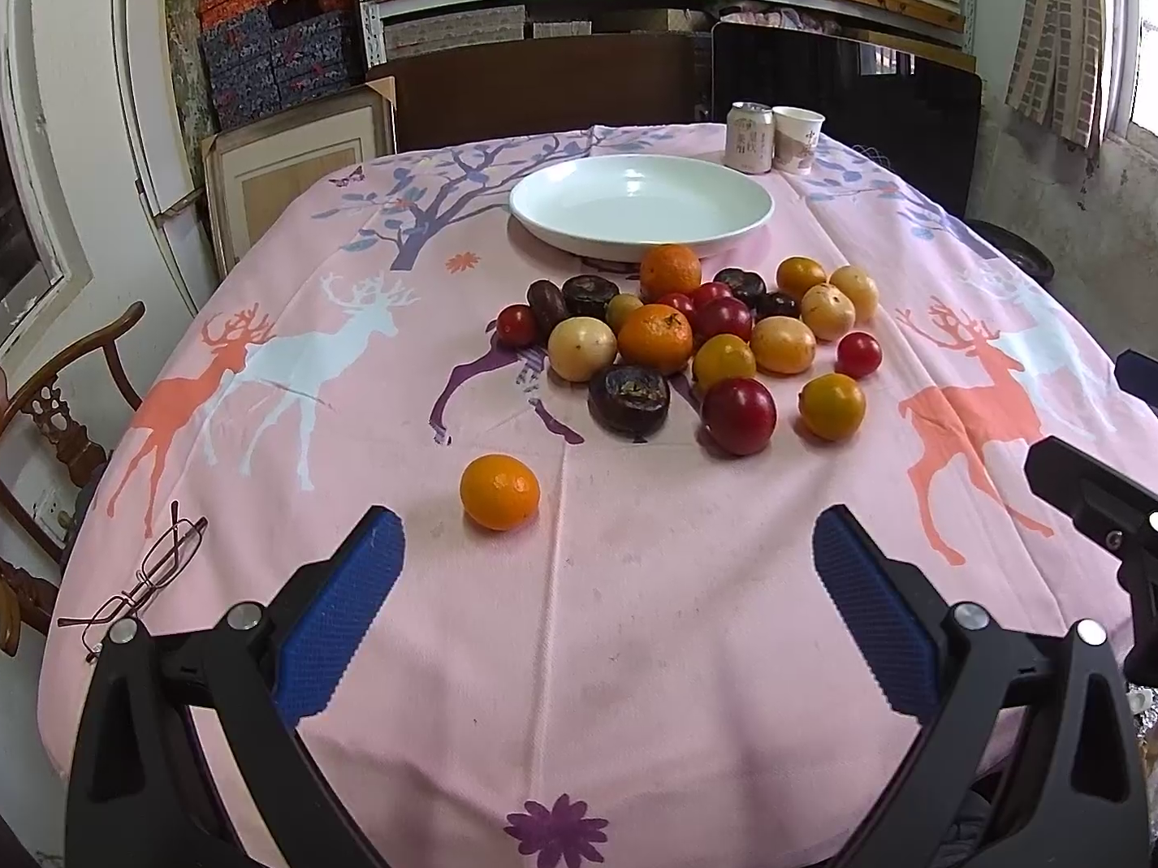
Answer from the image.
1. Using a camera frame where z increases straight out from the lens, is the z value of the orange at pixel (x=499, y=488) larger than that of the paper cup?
No.
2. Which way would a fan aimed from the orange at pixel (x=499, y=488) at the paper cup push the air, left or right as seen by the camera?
Right.
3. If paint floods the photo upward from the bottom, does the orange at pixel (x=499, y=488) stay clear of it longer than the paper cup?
No.
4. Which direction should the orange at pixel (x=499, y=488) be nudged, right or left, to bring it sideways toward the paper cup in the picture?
Right.
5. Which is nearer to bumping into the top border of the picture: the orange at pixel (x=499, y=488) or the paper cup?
The paper cup.
